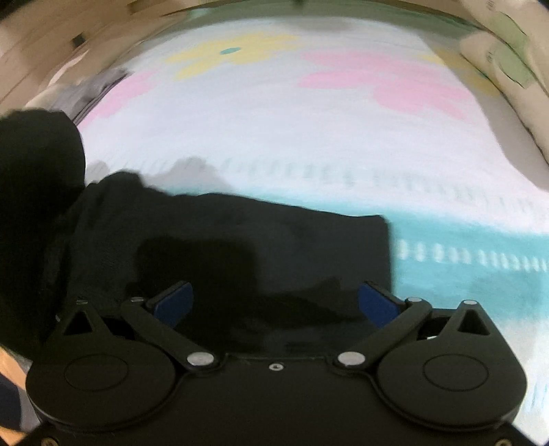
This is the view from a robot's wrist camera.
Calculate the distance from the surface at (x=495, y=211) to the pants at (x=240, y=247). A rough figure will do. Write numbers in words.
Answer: Twenty-nine centimetres.
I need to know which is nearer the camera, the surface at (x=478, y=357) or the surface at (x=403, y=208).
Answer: The surface at (x=478, y=357).
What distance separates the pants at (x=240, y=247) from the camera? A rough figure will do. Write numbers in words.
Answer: Twenty-two centimetres.
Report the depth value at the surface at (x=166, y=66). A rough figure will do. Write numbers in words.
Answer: Fifty-two centimetres.
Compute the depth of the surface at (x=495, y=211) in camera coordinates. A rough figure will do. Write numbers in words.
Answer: Twenty-three centimetres.
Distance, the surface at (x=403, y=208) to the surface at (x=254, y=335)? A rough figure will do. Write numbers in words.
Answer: Nineteen centimetres.
